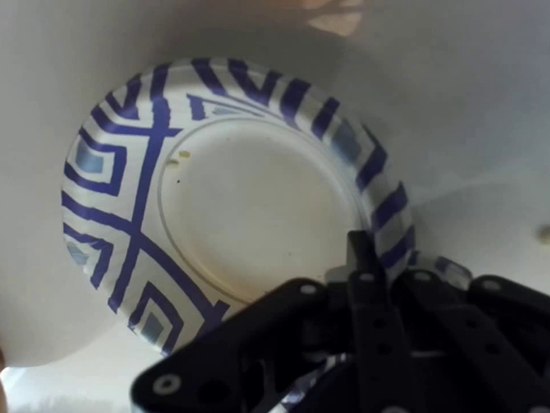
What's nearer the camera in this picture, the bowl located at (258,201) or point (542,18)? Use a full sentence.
Between the bowl located at (258,201) and point (542,18), the one more in the foreground is point (542,18).
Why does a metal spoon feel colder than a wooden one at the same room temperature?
Metal conducts heat away from your hand faster than wood does.
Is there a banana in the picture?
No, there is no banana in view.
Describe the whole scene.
A round white dish with a blue and purple geometric pattern around its rim is seen on a pale surface. Black gripper parts reach in from the lower right and overlap the edge of the dish. A few small specks are visible on the plain center of the dish.
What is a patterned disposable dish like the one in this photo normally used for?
It is normally used for serving or holding food and then thrown away.
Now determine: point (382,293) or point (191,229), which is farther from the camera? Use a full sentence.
For point (382,293) versus point (191,229), the deeper object is point (191,229).
